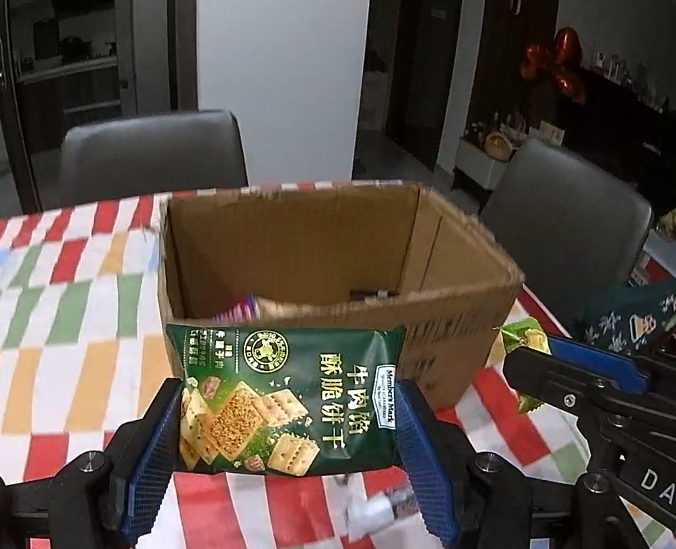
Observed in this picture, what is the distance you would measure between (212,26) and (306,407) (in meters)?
1.310

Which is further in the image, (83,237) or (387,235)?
(83,237)

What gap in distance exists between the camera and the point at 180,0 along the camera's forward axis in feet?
3.090

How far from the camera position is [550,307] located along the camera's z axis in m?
0.740

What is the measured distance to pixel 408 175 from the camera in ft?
9.046

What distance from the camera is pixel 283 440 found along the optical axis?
0.340ft

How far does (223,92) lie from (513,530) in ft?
4.523

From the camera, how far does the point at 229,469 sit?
0.318ft

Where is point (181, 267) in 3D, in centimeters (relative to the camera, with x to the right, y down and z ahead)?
(-13.0, -0.7, 30.8)

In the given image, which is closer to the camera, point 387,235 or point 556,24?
point 387,235

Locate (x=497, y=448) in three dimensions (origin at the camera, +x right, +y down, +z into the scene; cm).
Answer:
(14.5, 15.0, 30.0)

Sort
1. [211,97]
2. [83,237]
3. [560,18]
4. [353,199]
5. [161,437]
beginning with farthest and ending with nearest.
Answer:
[560,18]
[211,97]
[83,237]
[353,199]
[161,437]

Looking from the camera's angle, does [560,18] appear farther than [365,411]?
Yes

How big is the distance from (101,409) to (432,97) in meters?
3.046

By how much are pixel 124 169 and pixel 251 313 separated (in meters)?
0.504

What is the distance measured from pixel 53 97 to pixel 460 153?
3.184 meters

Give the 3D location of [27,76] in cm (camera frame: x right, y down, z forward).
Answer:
(-244.4, -167.1, 211.4)

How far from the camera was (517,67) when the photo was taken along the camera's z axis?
85.61 inches

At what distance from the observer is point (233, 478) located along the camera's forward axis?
0.255m

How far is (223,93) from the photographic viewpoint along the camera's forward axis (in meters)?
1.191

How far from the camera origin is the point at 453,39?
2.350 meters

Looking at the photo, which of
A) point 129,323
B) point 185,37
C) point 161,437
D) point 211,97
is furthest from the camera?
point 211,97

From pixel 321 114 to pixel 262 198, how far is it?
3.880 ft
